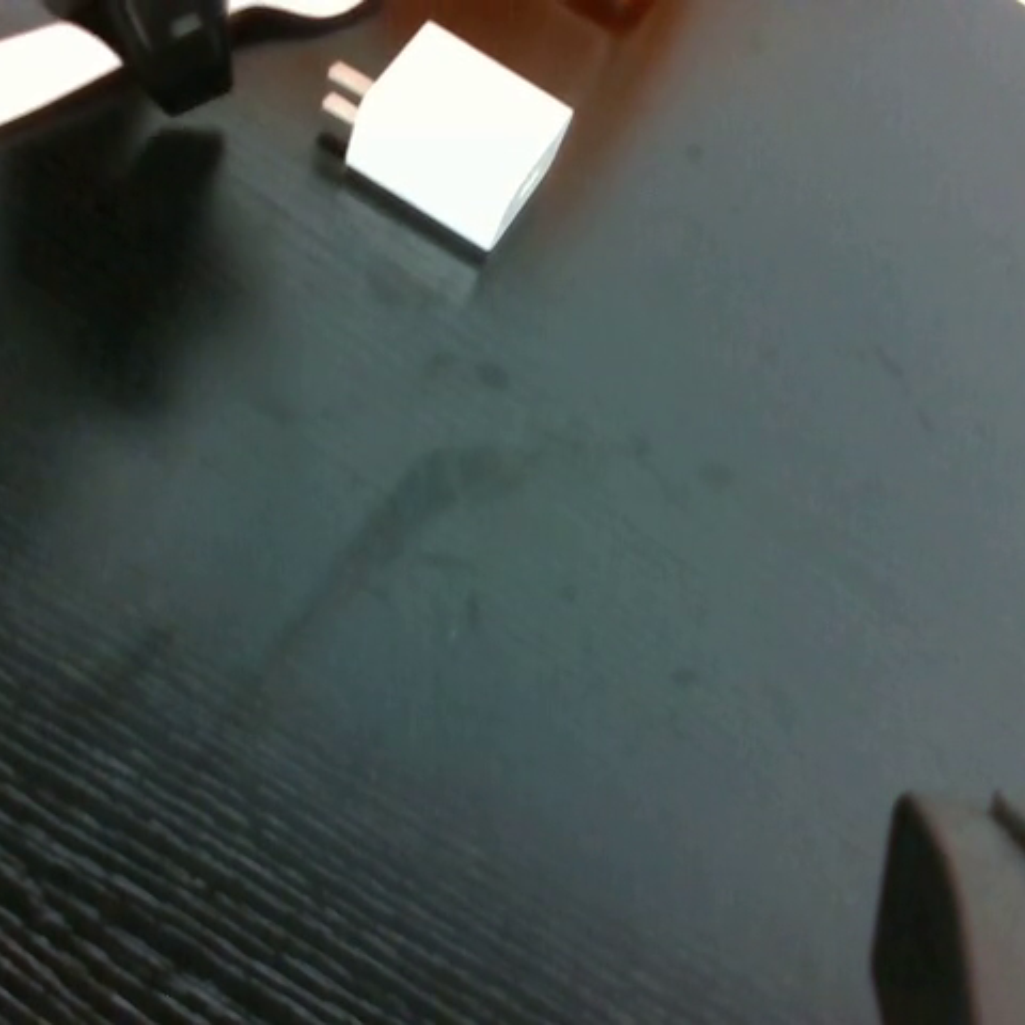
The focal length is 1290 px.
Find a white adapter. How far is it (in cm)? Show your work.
Location: (453, 133)
Opposite edges: (341, 64), (535, 185)
Span in the image = sqrt((535 - 341)**2 + (185 - 64)**2) = 229 px
Actual span ~ 7.1 cm
Depth = focal length * actual span / span in the image = 1290 * 7.1 / 229 = 40.0 cm
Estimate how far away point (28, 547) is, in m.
0.326
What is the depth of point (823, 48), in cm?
50.5
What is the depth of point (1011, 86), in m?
0.526
